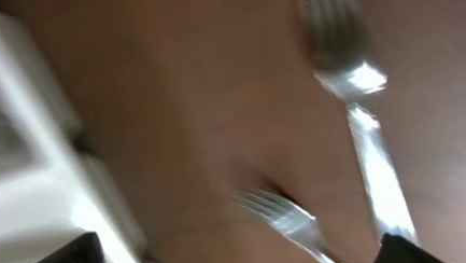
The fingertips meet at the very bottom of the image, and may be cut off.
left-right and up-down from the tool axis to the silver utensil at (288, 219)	Right 1.3in; down 3.6in.
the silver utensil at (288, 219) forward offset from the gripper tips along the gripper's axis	4.8in.
